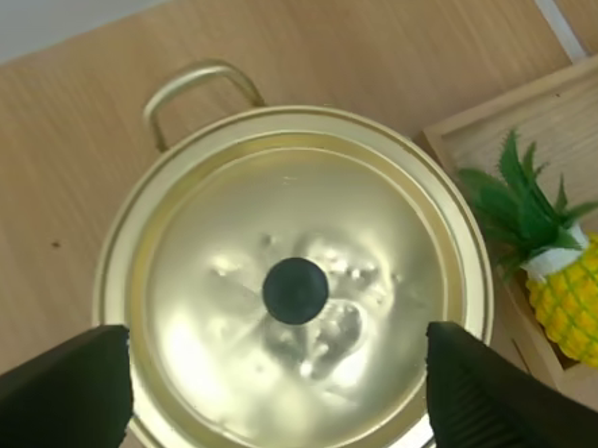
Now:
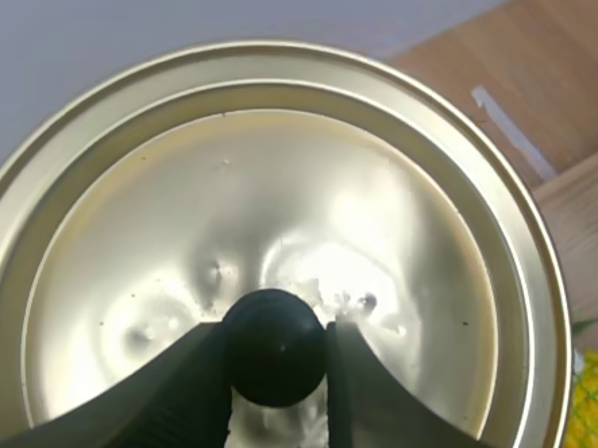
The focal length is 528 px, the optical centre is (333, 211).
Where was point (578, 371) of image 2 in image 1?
[583, 249]
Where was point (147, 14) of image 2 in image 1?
out of view
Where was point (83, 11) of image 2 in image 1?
out of view
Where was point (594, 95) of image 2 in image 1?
out of view
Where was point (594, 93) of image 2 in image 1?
out of view
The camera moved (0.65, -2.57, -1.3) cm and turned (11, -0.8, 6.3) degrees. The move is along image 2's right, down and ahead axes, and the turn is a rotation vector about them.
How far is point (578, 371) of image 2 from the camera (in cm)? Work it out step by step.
In image 1: (583, 249)
Lens distortion: small
Without the rotation = (583, 249) rotated by (-11, 0.8, -6.3) degrees = (608, 324)
Parallax in y = 324 − 371 = -47 px
Pixels from centre = 324 − 211 = 113 px
Depth = (focal length × move down − pixels from centre × move ahead) / parallax = (528 × (-2.57) − 113 × (-1.3)) / (-47) = (-1356.96 − (-146.9)) / (-47) = -1210.06 / (-47) = 25.7 cm
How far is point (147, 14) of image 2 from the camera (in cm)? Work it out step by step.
In image 1: out of view, so can't triangulate
Estimated depth ≈ 24.5 cm
